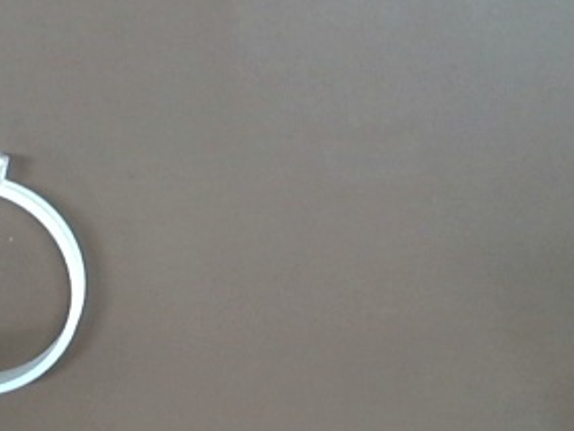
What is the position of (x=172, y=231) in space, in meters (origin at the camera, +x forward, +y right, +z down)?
(0.574, -0.084, 0.012)

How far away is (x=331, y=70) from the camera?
1.866 ft

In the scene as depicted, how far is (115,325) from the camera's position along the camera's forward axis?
58.1 cm

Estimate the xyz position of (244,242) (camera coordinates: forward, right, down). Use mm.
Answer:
(583, -33, 19)

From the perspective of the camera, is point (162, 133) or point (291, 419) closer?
point (162, 133)

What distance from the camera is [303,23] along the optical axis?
56.0cm

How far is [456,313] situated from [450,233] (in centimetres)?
6.0

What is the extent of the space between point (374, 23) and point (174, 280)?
0.232 m

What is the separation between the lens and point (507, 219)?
1.985 ft

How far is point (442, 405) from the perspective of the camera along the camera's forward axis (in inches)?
24.59

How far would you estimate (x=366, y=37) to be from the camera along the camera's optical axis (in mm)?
568

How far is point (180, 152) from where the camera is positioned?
1.853ft

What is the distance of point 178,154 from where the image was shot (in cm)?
56.5

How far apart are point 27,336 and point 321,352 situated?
0.722 feet

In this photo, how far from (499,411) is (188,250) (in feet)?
0.866

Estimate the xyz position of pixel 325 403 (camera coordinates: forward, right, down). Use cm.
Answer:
(61.3, 2.7, 14.1)

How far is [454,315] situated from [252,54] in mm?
243

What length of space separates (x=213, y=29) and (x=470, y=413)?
0.344 meters

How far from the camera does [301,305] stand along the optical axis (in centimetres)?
59.7
